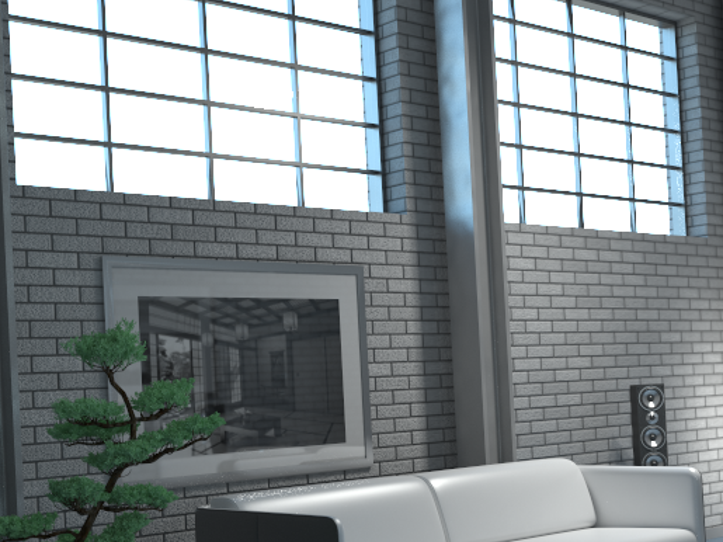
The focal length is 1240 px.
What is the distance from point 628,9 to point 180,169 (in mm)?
3760

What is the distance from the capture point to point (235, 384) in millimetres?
5689

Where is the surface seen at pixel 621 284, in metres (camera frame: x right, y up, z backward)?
(1.61, -0.09, -7.74)

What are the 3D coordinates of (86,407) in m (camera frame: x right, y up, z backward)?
(-0.85, -0.42, -3.82)

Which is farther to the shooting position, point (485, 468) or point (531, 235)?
point (531, 235)

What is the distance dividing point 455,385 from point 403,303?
51cm

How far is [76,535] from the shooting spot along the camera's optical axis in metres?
3.98

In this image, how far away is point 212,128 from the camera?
237 inches

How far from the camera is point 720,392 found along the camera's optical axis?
27.4 feet

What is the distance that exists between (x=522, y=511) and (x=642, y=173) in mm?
3331

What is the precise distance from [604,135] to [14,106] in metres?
4.09

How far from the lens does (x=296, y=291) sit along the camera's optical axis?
5.99m

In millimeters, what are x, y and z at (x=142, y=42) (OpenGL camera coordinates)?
(-1007, 1043, -5818)

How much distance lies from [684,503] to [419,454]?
1.40 meters

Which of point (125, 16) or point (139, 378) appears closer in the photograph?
point (139, 378)

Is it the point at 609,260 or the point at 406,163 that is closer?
the point at 406,163

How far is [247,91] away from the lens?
6195 millimetres

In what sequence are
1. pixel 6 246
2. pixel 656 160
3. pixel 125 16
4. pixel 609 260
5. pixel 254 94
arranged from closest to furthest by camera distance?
pixel 6 246, pixel 125 16, pixel 254 94, pixel 609 260, pixel 656 160

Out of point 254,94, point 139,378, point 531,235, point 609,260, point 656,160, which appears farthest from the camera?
point 656,160

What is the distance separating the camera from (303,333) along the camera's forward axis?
599 cm

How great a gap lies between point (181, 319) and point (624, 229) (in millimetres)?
3643

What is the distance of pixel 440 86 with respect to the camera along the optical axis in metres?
6.66

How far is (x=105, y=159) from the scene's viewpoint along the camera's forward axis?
562 cm
